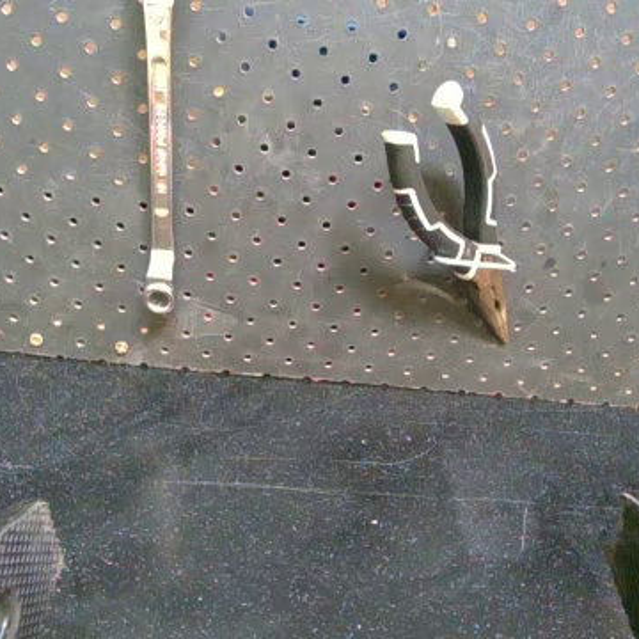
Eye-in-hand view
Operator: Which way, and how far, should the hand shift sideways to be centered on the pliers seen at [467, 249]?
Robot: 2.5 inches right
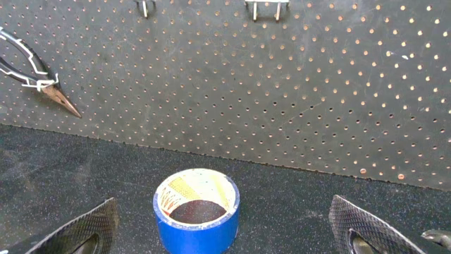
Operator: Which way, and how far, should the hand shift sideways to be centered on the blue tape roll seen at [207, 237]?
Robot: 0.7 inches left
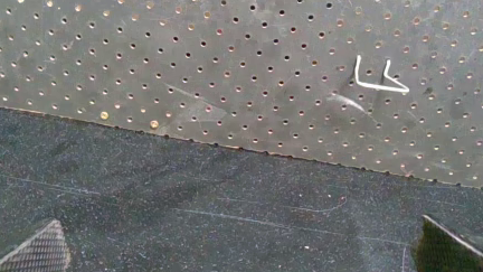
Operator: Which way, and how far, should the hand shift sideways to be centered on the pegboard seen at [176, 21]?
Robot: 2.6 inches left
